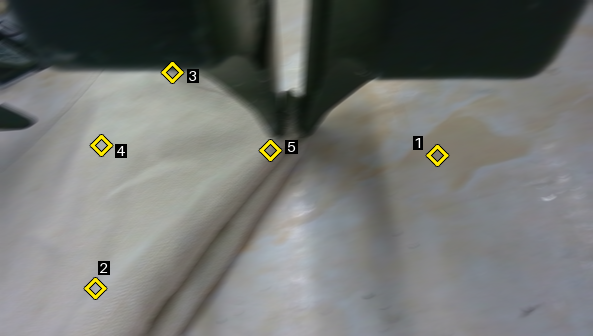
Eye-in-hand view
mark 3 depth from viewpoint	22.7 cm
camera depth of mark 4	22.6 cm
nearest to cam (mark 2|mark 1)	mark 1
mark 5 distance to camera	14.7 cm
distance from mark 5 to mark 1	7.3 cm
